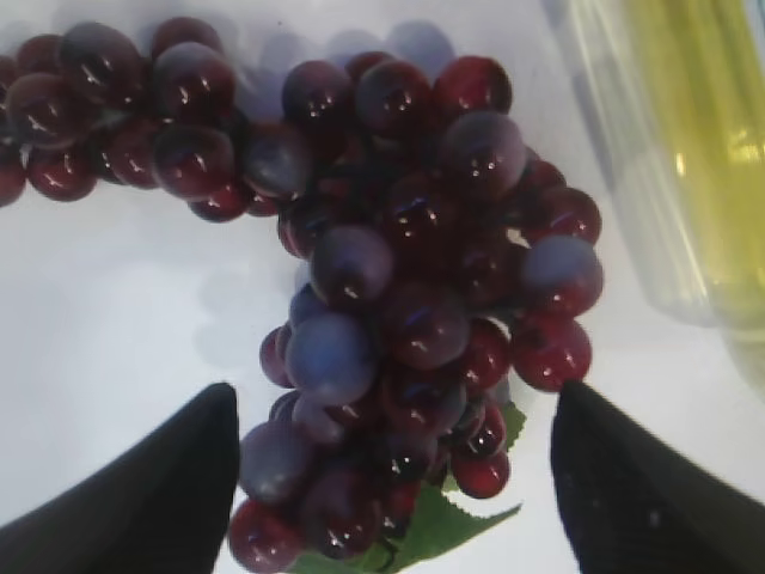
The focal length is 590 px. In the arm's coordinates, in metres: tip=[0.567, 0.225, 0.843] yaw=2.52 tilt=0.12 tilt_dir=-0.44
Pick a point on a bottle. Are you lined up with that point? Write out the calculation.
Bottle: pixel (669, 157)
Where the gripper would land: (397, 403)
Error right in the image ≈ 0.070 m
Error up in the image ≈ 0.040 m
Image right, in the arm's axes = (cos(yaw), sin(yaw)) = (cos(2.52), sin(2.52)) = (-0.813, 0.582)
Image up, in the arm's axes = (-sin(yaw), cos(yaw)) = (-0.582, -0.813)
Move = error right * image right + error up * image up = 0.070 * (-0.813, 0.582) + 0.040 * (-0.582, -0.813) = (-0.080, 0.008) m
Target = tip + move = (0.567, 0.225) + (-0.080, 0.008) = (0.487, 0.233) m
Distance to move = sqrt((-0.080)^2 + 0.008^2) = 0.080 m
Lined up (within 0.02 m)? 0.080 >= 0.02, so no
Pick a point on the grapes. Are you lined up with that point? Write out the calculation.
Grapes: pixel (395, 288)
Where the gripper would land: (397, 403)
Error right in the image ≈ -0.002 m
Error up in the image ≈ 0.024 m
Image right, in the arm's axes = (cos(yaw), sin(yaw)) = (cos(2.52), sin(2.52)) = (-0.813, 0.582)
Image up, in the arm's axes = (-sin(yaw), cos(yaw)) = (-0.582, -0.813)
Move = error right * image right + error up * image up = -0.002 * (-0.813, 0.582) + 0.024 * (-0.582, -0.813) = (-0.012, -0.021) m
Target = tip + move = (0.567, 0.225) + (-0.012, -0.021) = (0.555, 0.204) m
Distance to move = sqrt((-0.012)^2 + (-0.021)^2) = 0.024 m
Lined up (within 0.02 m)? 0.024 >= 0.02, so no
